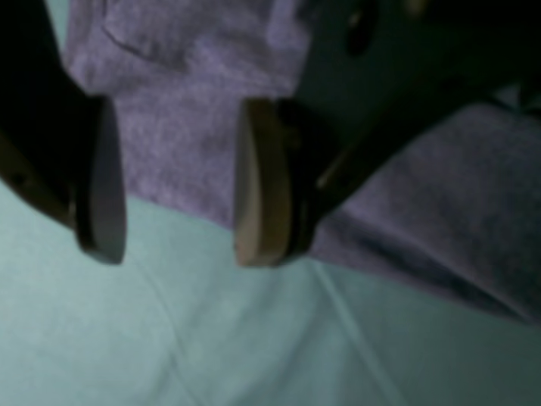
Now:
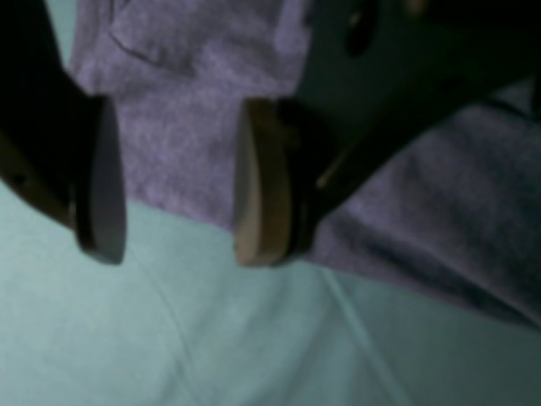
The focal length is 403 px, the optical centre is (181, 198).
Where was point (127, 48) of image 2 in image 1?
[120, 42]
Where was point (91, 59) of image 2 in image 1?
[83, 52]
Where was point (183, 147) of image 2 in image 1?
[176, 141]
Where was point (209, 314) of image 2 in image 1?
[202, 308]
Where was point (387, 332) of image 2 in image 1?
[376, 325]
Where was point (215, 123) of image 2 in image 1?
[207, 117]
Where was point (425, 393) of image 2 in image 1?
[414, 385]
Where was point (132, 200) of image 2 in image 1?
[129, 197]
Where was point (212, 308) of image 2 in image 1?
[204, 302]
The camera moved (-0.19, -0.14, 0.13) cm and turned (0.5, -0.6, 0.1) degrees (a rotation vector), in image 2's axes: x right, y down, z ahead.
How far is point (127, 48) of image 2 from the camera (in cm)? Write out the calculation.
Same point in image 1: (120, 42)
Lens distortion: small
Without the rotation = (120, 42) rotated by (-0.5, 0.6, -0.1) degrees = (124, 46)
Shift in x = 124 - 127 = -3 px, too small to triangulate
Depth: about 25.4 cm
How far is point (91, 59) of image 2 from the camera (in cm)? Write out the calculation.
Same point in image 1: (83, 52)
Lens distortion: small
Without the rotation = (83, 52) rotated by (-0.5, 0.6, -0.1) degrees = (88, 56)
Shift in x = 88 - 91 = -3 px, too small to triangulate
Depth: about 26.6 cm
